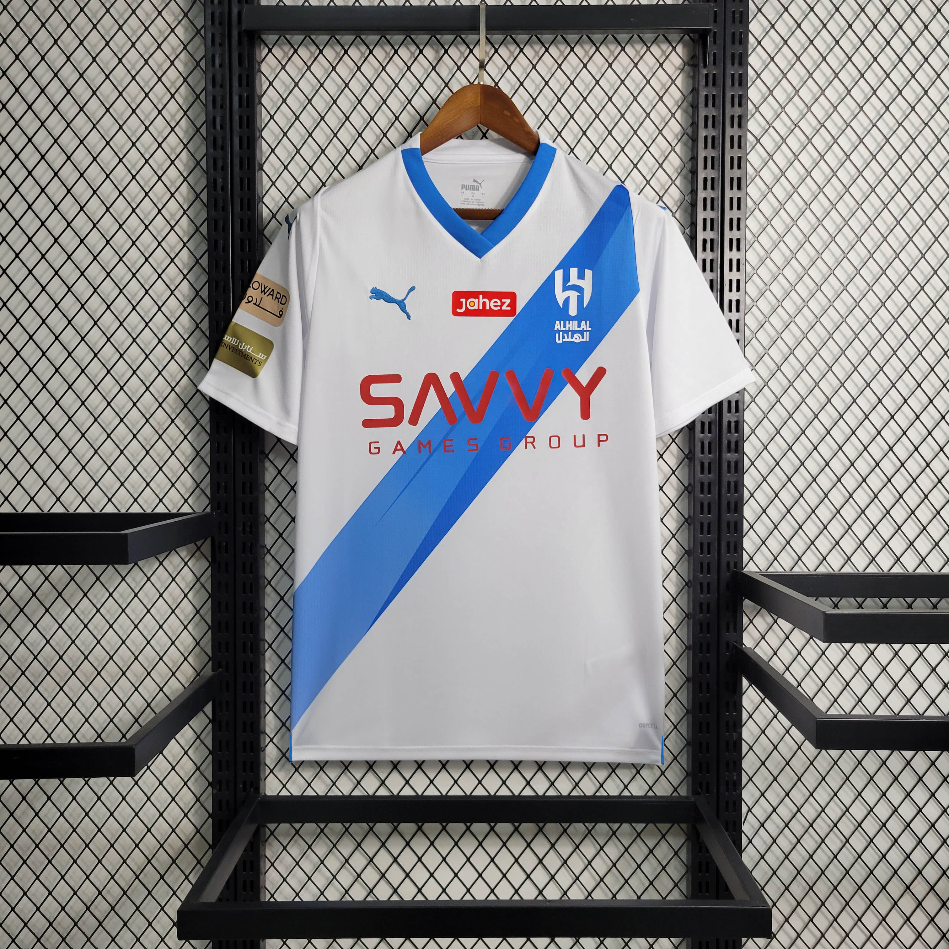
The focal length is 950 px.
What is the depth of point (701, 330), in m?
1.100
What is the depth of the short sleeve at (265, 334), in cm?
115.0
